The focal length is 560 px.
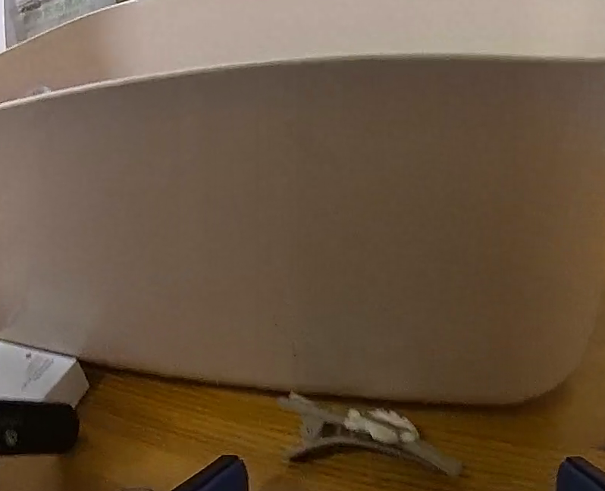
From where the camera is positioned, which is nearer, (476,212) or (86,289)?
(476,212)

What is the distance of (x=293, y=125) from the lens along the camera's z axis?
0.117 metres

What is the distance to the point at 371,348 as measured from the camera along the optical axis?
159 mm

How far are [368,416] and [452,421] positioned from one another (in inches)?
1.18

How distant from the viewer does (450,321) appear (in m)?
0.145

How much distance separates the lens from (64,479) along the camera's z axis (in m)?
0.178

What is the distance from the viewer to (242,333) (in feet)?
0.554

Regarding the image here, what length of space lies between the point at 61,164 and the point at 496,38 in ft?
0.715

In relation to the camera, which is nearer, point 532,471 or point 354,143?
point 354,143

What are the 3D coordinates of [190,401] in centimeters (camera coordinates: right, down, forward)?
(-4.2, 5.5, 19.9)

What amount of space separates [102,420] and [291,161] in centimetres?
13.4

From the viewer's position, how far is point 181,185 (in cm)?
13.4

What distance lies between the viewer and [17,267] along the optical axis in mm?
177

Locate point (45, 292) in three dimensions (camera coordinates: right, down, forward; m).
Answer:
(-0.090, 0.013, 0.183)

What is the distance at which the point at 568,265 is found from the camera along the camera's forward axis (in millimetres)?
129

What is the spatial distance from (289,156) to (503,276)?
5.9 cm

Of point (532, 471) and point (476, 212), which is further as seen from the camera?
point (532, 471)
